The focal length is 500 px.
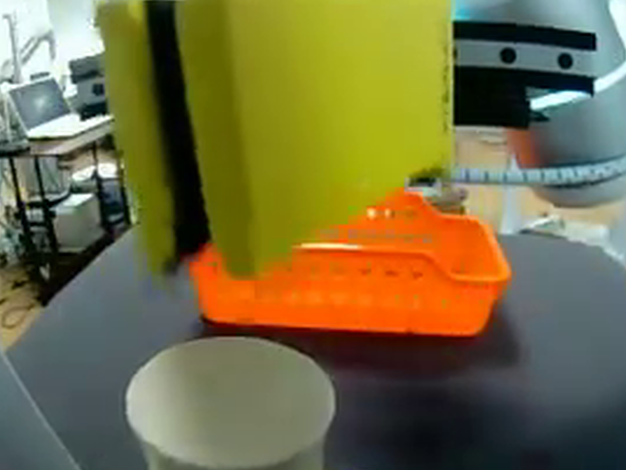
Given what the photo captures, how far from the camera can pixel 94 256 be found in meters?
2.410

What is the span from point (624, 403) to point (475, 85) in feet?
1.148

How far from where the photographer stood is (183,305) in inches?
19.38

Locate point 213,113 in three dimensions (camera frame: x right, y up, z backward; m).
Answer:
(-0.016, 0.020, -0.079)

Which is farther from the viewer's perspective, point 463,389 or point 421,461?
point 463,389

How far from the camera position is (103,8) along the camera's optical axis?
0.081 m

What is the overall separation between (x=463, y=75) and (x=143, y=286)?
48.2 cm

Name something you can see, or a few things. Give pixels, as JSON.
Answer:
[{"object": "tube", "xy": [234, 440]}]

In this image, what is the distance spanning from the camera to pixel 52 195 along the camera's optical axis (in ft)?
8.156

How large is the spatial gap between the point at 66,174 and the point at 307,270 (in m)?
2.932

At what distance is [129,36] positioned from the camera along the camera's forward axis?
0.266ft

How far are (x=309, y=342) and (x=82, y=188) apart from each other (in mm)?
2668

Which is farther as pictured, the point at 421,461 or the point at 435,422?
the point at 435,422

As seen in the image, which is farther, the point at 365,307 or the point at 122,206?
the point at 122,206

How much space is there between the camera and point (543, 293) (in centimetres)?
50.5

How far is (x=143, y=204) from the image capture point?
0.257 ft

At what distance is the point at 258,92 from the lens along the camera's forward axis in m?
0.079

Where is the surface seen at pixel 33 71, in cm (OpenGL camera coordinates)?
(-261.2, 167.1, -402.7)
